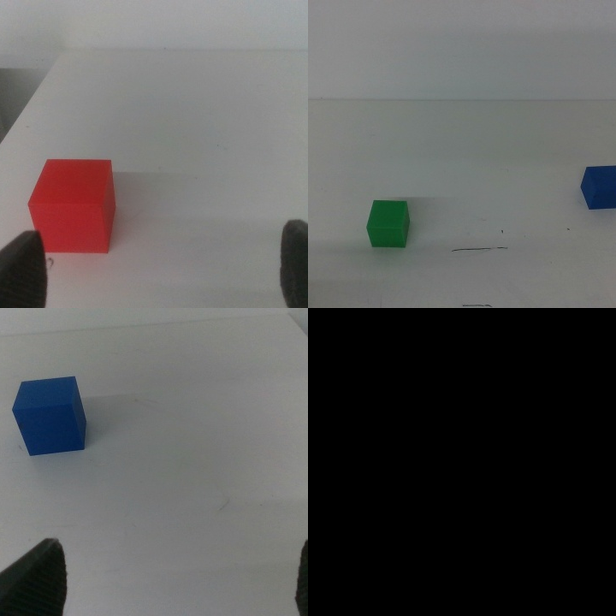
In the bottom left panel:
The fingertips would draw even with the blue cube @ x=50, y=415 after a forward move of 23.2 cm.
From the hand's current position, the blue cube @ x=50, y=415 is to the left.
